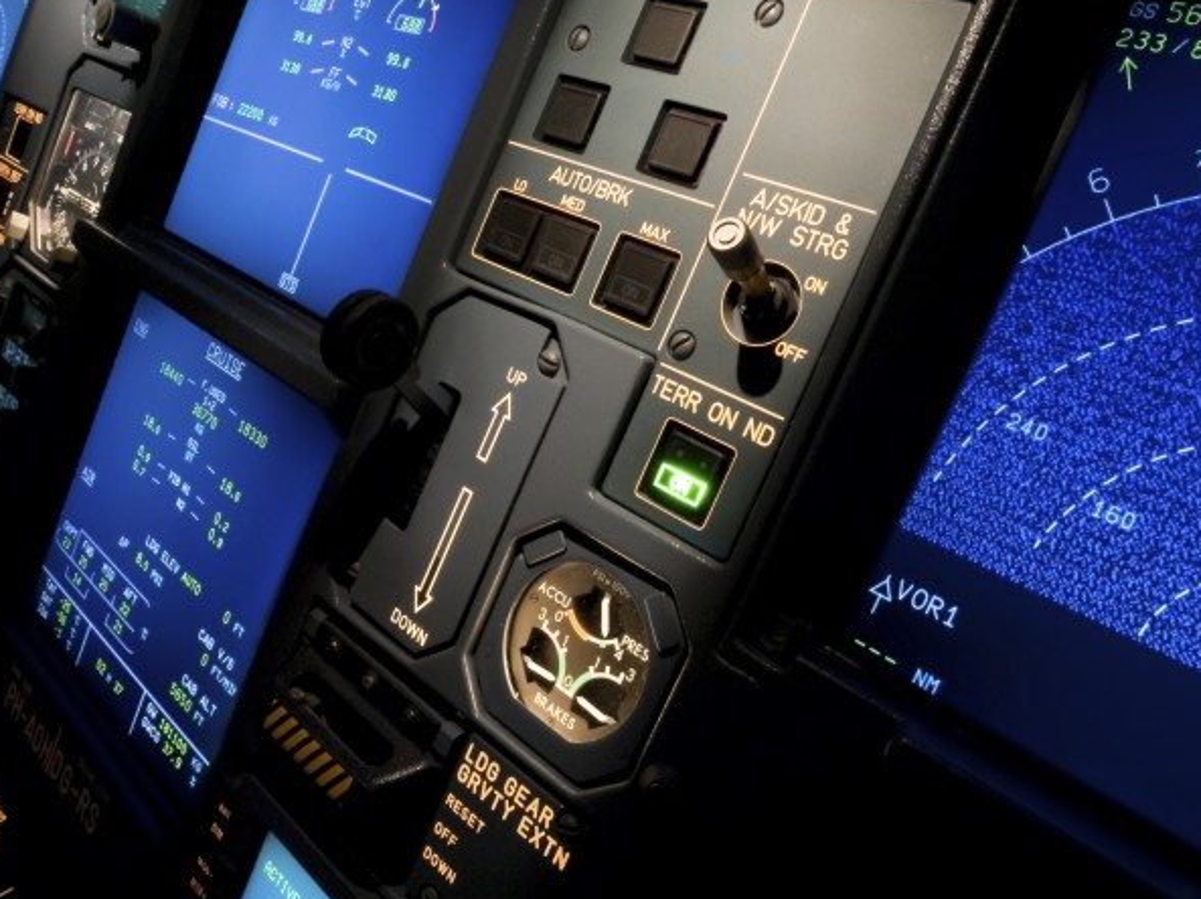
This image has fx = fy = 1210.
the blue on black screen @ (183, 531) camera range: 45 cm
the round gauge dial @ (578, 650) camera range: 32 cm
the surface at (1153, 96) camera range: 29 cm
the surface at (677, 794) camera range: 29 cm
